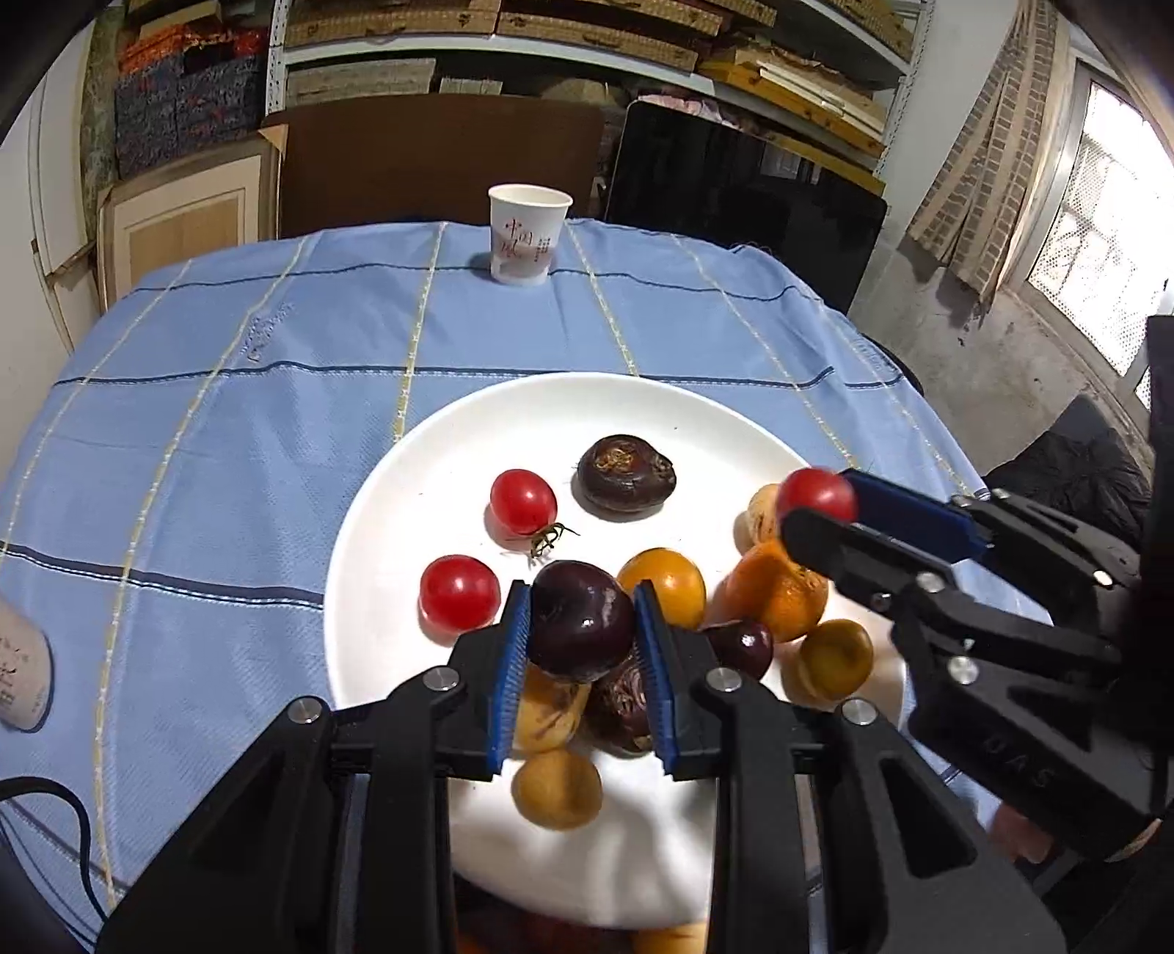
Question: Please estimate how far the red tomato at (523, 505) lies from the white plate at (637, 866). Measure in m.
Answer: 0.15

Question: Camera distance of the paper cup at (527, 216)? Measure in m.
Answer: 0.32

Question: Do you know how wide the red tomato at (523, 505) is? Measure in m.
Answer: 0.03

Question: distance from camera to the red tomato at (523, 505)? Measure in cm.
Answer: 18

